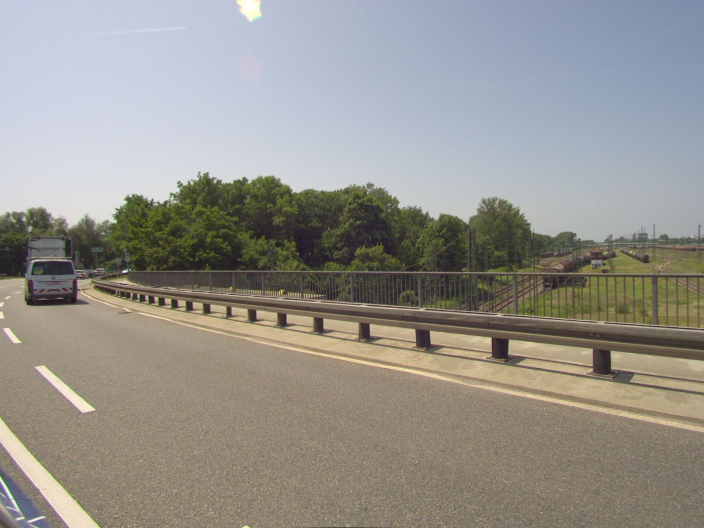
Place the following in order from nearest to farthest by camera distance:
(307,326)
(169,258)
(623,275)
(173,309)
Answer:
1. (623,275)
2. (307,326)
3. (173,309)
4. (169,258)

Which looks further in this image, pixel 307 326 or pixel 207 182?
pixel 207 182

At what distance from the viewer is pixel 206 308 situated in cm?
1285

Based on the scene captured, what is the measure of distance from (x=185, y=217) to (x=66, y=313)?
152 ft

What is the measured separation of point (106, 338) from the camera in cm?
961

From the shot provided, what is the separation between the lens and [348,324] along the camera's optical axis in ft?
32.0

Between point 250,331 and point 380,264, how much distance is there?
5338 cm

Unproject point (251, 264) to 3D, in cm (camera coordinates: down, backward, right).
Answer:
(6, -6222, -1426)

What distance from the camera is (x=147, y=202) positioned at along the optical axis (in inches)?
2892

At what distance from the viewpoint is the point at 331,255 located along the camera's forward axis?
7851 centimetres

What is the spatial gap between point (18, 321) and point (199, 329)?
635 centimetres

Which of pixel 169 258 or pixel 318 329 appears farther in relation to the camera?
pixel 169 258

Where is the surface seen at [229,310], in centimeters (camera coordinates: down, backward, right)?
(123, -1194, -334)

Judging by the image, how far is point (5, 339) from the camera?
9.48 meters

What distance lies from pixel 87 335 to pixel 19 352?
6.97 feet

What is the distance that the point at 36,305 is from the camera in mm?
19608

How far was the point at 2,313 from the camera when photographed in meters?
15.4

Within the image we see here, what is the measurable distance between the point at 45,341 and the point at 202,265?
45239mm

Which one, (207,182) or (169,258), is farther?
(207,182)

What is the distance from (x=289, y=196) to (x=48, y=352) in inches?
2837

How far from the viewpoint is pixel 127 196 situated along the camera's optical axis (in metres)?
73.5

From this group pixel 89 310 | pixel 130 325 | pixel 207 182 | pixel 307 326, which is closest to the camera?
pixel 307 326

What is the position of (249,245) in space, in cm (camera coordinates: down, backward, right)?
(-274, -6568, -1537)
